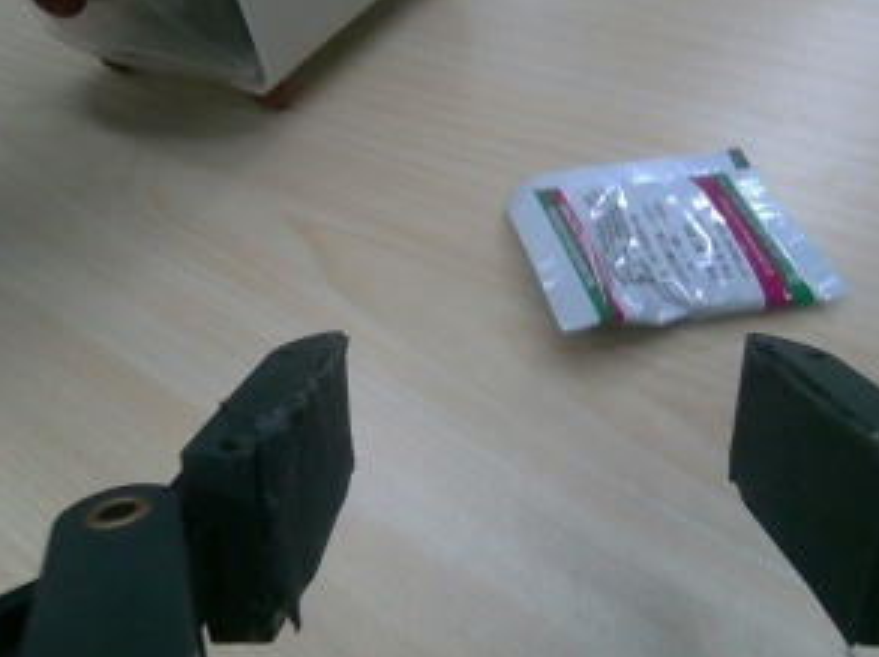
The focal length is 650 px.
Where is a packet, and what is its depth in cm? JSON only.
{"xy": [664, 241], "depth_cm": 18.6}
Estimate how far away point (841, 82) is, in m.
0.241
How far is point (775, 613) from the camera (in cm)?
13.4
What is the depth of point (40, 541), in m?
0.158
